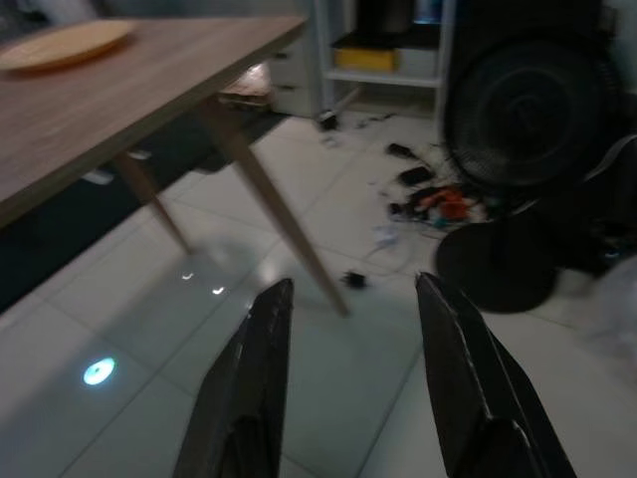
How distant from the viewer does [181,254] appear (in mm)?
1308

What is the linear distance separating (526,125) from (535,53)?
12.9 cm

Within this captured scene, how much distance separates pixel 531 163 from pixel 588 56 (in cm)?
20.8

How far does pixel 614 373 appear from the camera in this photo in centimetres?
82.8

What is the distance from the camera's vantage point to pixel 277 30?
542 mm

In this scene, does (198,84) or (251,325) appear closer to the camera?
(251,325)

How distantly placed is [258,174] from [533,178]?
538 mm

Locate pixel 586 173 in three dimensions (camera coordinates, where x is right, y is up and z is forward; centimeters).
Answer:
(50.1, 12.4, 77.7)

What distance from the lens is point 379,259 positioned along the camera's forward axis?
1160mm

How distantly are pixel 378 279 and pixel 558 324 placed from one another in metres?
0.433

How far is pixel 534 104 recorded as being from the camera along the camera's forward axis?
77.1 cm

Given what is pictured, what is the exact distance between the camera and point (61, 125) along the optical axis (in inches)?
15.85

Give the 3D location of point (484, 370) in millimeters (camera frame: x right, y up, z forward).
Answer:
(29, -24, 73)

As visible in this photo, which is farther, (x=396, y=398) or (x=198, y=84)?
(x=396, y=398)

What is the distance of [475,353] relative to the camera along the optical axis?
0.076m

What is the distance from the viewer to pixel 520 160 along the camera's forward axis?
2.633 ft

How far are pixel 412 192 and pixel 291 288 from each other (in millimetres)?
1295

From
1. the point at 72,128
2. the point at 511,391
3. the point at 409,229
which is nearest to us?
the point at 511,391

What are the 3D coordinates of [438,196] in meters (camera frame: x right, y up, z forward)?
(0.358, 0.131, 1.278)

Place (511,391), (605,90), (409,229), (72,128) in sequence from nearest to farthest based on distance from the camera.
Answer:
1. (511,391)
2. (72,128)
3. (605,90)
4. (409,229)

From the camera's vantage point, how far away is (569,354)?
0.867 metres

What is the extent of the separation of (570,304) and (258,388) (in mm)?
1078
